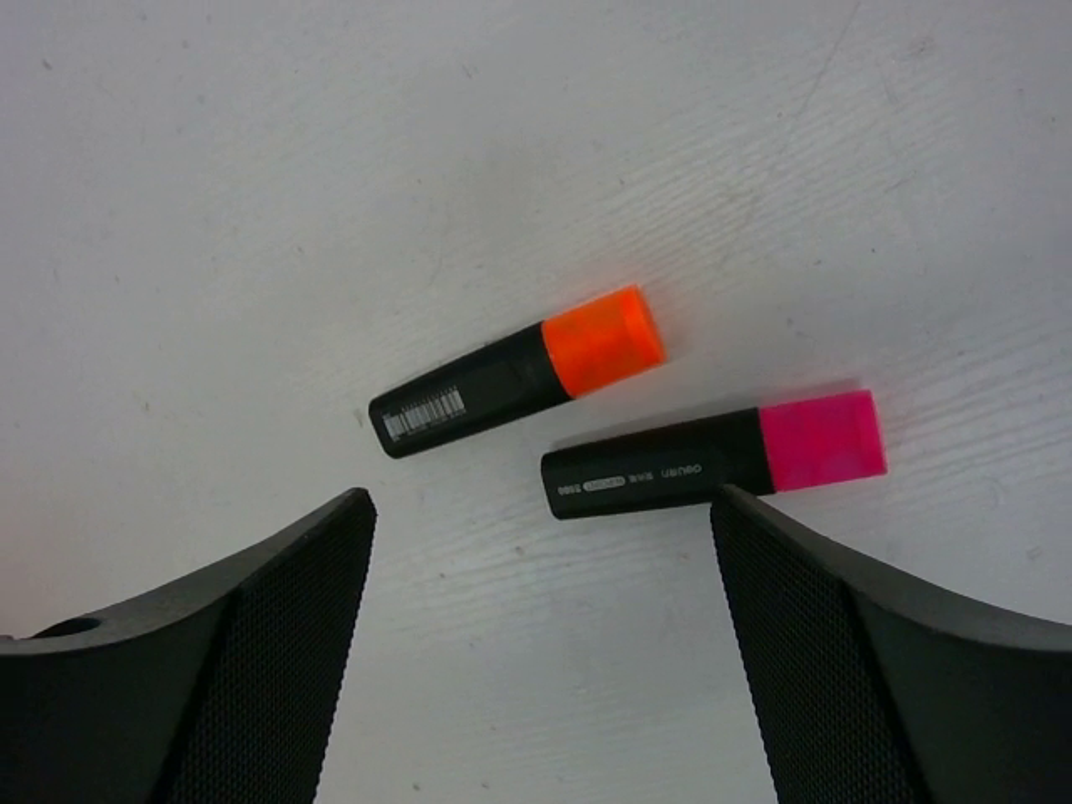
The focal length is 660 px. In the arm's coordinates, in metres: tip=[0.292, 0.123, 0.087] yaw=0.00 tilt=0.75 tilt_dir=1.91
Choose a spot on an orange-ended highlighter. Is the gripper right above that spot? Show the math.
Orange-ended highlighter: at (605, 342)
Going straight down, the gripper lands at: (614, 425)
Error right in the image ≈ 0.000 m
Error up in the image ≈ 0.029 m
Image right, in the arm's axes = (cos(yaw), sin(yaw)) = (cos(0.00), sin(0.00)) = (1.000, 0.000)
Image up, in the arm's axes = (-sin(yaw), cos(yaw)) = (0.000, 1.000)
Move = error right × image right + error up × image up = 0.000 × (1.000, 0.000) + 0.029 × (0.000, 1.000) = (0.000, 0.029) m
New position = tip + move = (0.292, 0.123) + (0.000, 0.029) = (0.292, 0.152) m
Distance to move = √(0.000² + 0.029²) = 0.029 m
Lined up (within 0.02 m)? 0.029 ≥ 0.02, so no
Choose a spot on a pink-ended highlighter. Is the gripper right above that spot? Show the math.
Pink-ended highlighter: at (816, 443)
Going straight down, the gripper lands at: (614, 425)
Error right in the image ≈ 0.063 m
Error up in the image ≈ 0.001 m
Image right, in the arm's axes = (cos(yaw), sin(yaw)) = (cos(0.00), sin(0.00)) = (1.000, 0.000)
Image up, in the arm's axes = (-sin(yaw), cos(yaw)) = (0.000, 1.000)
Move = error right × image right + error up × image up = 0.063 × (1.000, 0.000) + 0.001 × (0.000, 1.000) = (0.063, 0.001) m
New position = tip + move = (0.292, 0.123) + (0.063, 0.001) = (0.355, 0.124) m
Distance to move = √(0.063² + 0.001²) = 0.063 m
Lined up (within 0.02 m)? 0.063 ≥ 0.02, so no
